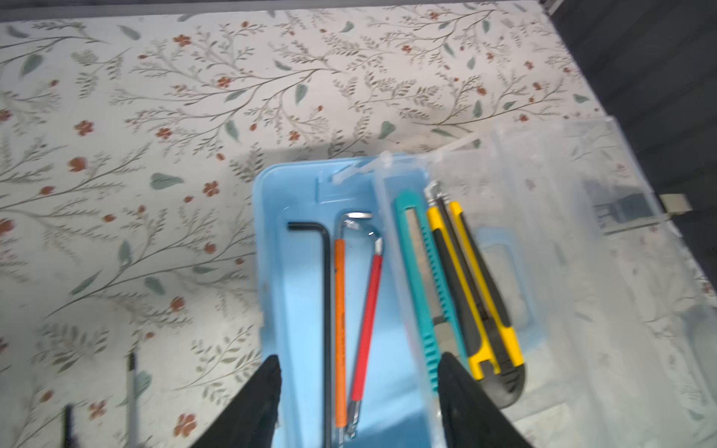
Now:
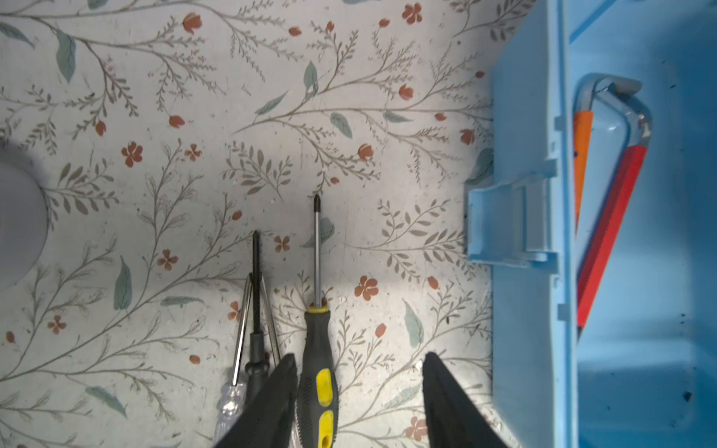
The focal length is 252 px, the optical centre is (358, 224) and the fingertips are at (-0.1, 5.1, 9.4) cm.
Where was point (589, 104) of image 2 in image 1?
[341, 231]
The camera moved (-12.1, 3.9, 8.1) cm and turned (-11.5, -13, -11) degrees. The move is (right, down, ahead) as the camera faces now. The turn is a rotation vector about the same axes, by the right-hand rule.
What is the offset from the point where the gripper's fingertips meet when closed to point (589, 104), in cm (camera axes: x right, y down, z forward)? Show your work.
Same point in image 1: (341, 231)
Lens distortion: small
Corrected for the turn = (341, 231) rotated by (11.5, 13, 11) degrees = (402, 182)
Disparity in x = 402 - 589 = -187 px
Pixels from centre = 402 - 358 = 44 px
Depth = (focal length · move right - pixels from centre · move ahead) / disparity = (252 · (-12.1) - 44 · 8.1) / (-187) = (-3049.2 - 356.4) / (-187) = -3405.6 / (-187) = 18.2 cm
Right of the camera ≈ 16.8 cm
Down from the camera ≈ -8.2 cm
Offset = (right, down, depth) - fingertips = (16.8, -8.2, 18.2) - (-0.1, 5.1, 9.4) = (16.9, -13.3, 8.8) cm
Between the fingers? no
